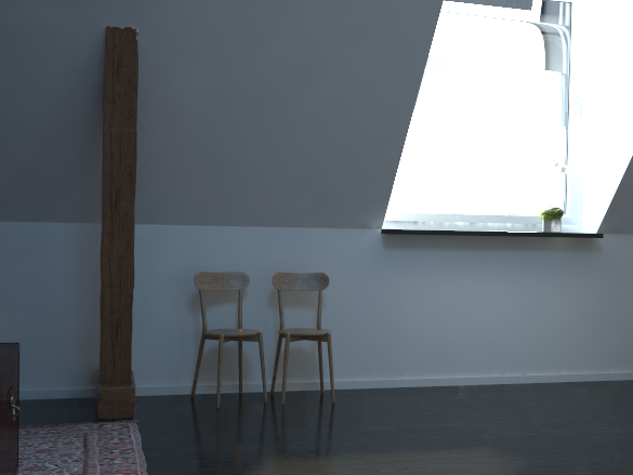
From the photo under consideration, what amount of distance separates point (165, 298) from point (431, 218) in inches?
67.4

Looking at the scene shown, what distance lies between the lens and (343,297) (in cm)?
566

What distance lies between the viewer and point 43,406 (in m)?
5.09

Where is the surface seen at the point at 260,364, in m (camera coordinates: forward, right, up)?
(5.56, -0.32, -0.73)

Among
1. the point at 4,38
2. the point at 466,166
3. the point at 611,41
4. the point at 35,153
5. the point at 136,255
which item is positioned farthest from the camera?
the point at 466,166

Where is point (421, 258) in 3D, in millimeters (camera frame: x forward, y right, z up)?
(5769, 635, -124)

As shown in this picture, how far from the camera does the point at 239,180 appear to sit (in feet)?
17.4

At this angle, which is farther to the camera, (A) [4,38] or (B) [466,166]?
(B) [466,166]

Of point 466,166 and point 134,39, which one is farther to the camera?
point 466,166

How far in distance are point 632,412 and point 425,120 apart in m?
17.6

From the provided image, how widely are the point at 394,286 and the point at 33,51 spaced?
2399 millimetres

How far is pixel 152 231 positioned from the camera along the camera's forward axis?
541 centimetres

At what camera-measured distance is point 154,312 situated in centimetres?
542

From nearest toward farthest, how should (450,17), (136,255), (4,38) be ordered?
(4,38) < (136,255) < (450,17)

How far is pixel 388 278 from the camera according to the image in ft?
18.8

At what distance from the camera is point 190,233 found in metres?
5.46

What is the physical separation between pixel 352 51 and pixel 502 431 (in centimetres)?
202

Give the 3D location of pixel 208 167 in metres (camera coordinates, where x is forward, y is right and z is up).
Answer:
(5.21, -0.57, 0.37)

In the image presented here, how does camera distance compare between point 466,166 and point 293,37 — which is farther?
point 466,166

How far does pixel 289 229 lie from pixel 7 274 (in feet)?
5.04

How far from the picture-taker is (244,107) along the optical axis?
4.99m

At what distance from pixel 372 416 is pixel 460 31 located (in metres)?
7.82

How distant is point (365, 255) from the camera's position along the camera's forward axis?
18.7 ft
